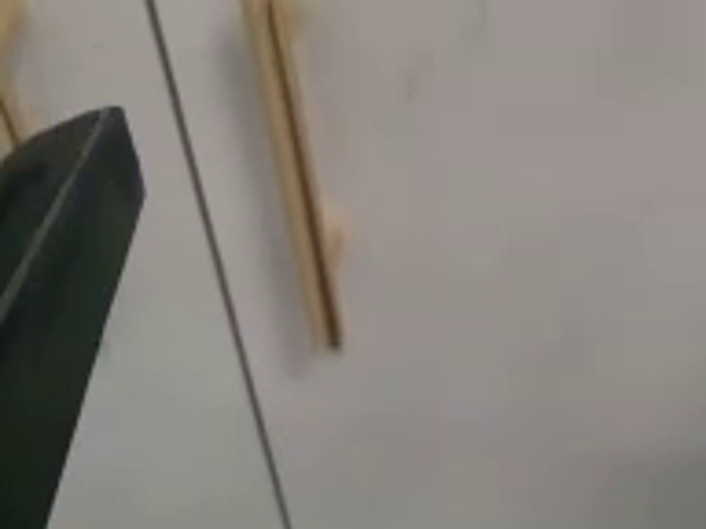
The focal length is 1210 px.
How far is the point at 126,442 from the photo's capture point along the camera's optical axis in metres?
0.515

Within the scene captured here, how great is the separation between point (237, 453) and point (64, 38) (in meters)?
0.221

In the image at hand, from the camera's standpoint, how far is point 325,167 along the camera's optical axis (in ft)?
1.260

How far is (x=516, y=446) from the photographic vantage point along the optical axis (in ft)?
1.634

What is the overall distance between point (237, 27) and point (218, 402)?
18.8 centimetres

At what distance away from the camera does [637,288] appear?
41.6cm

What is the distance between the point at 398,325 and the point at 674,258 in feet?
0.338

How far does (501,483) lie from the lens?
1.703 feet

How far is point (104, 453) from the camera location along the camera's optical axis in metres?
0.524

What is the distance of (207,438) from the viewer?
509mm

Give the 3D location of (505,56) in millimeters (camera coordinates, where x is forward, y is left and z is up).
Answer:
(343, -44, 61)

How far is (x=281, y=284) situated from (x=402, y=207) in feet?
0.195

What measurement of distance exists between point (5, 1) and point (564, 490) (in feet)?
1.018

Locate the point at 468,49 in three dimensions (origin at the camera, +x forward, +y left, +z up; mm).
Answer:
(342, -34, 62)

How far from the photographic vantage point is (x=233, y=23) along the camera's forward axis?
344 millimetres

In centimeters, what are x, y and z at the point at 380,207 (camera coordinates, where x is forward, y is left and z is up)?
(39.5, -1.0, 1.9)

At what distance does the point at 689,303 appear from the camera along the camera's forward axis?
42.0 cm

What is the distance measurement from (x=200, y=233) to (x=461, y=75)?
11.2cm
